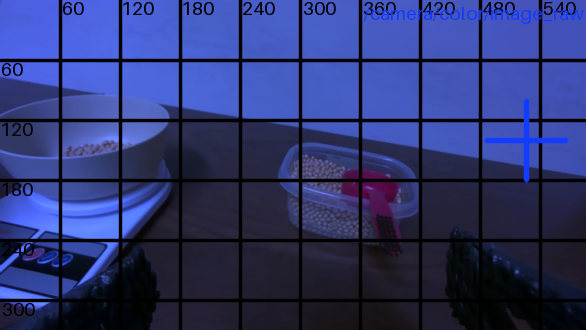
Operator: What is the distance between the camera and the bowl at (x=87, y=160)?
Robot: Approx. 25.9 centimetres
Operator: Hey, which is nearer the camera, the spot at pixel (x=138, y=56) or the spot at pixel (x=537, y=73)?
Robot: The spot at pixel (x=537, y=73)
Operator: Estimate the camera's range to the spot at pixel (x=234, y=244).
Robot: Approx. 32.6 centimetres
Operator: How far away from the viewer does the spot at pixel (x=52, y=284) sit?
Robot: Approx. 24.3 centimetres
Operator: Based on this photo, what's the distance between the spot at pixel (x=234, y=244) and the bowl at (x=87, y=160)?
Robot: Approx. 16.3 centimetres
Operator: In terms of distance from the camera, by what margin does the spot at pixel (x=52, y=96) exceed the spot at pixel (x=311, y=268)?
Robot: Approx. 31.2 centimetres
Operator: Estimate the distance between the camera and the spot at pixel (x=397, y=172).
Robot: Approx. 37.6 centimetres
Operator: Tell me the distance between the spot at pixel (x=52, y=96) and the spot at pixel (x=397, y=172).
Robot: Approx. 70.2 centimetres
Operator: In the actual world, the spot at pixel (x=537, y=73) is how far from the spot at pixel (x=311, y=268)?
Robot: Approx. 51.7 centimetres
